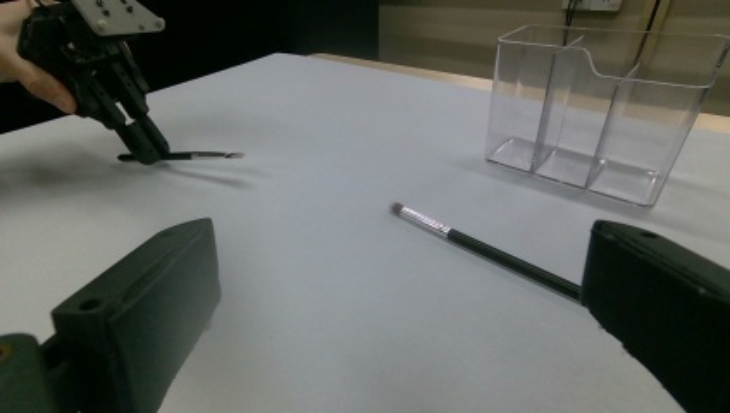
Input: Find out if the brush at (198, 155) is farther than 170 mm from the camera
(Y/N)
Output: Y.
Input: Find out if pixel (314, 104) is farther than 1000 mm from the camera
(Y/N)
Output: N.
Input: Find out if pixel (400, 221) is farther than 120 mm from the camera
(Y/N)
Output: Y.
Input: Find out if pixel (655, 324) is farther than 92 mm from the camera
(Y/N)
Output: N.
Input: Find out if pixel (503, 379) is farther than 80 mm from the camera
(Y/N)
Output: Y.
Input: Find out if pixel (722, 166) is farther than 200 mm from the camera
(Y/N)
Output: Y.
